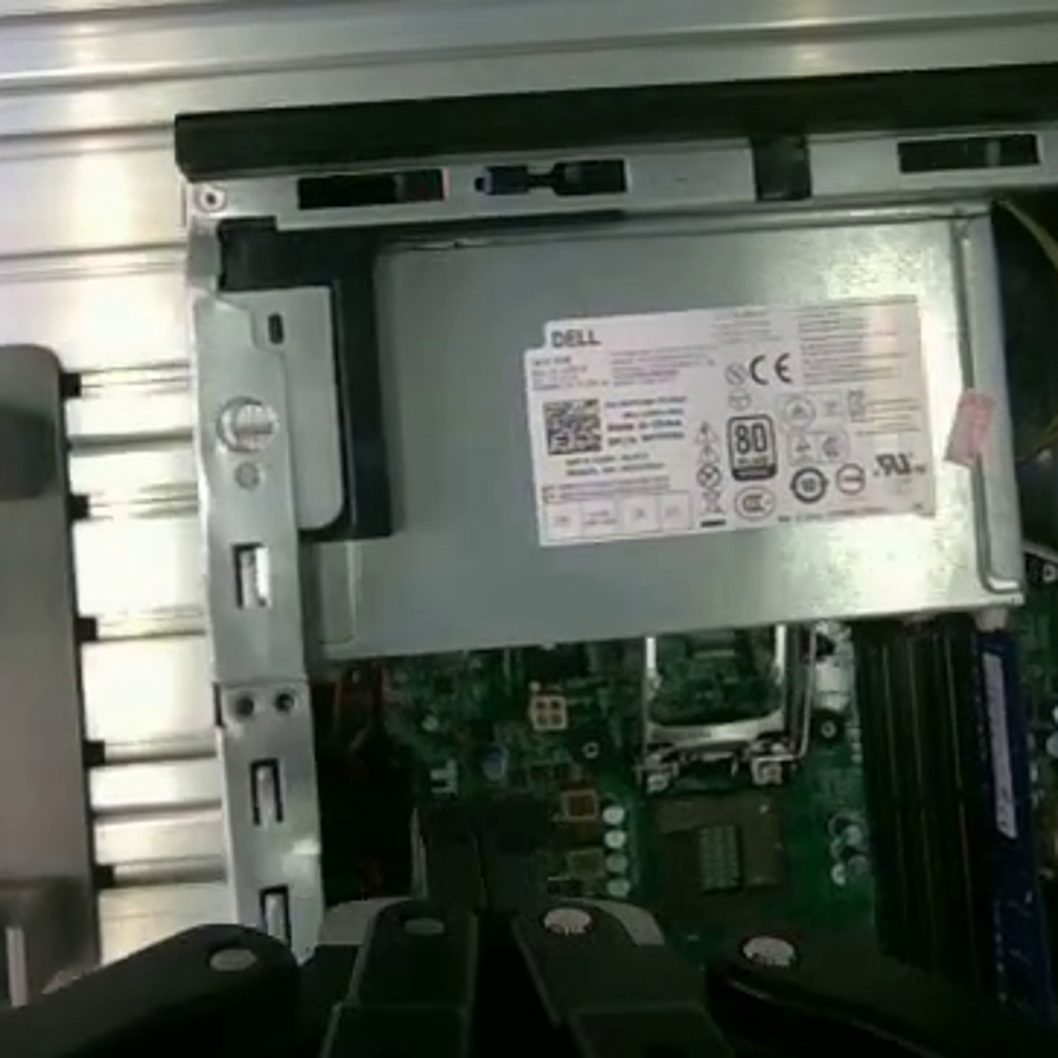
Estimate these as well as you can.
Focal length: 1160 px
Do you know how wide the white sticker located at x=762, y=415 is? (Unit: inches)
Roughly 1.6in
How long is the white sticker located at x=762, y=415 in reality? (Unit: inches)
Roughly 3.0in
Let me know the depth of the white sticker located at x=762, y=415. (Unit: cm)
Roughly 22.1cm
